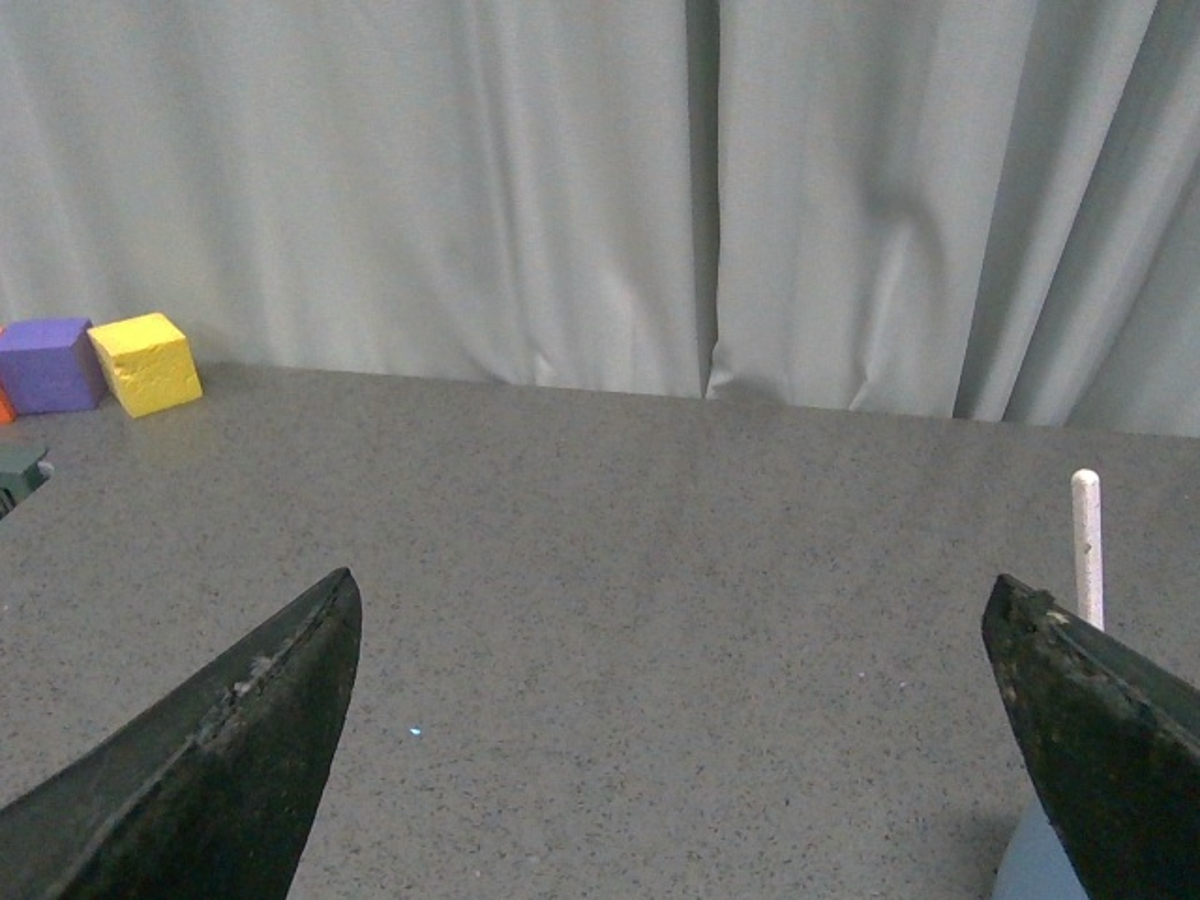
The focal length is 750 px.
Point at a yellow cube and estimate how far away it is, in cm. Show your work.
Position in the image: (147, 362)
Edges: (132, 317), (161, 412)
Size in pixels = sqrt((161 - 132)^2 + (412 - 317)^2) = 99 px
True size: about 8.3 cm
Distance = focal length * true size / size in pixels = 750 * 8.3 / 99 = 62.9 cm
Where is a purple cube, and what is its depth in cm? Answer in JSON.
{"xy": [49, 362], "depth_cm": 59.4}
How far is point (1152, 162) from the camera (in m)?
0.550
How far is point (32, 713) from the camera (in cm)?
38.8
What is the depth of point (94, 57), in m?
0.538
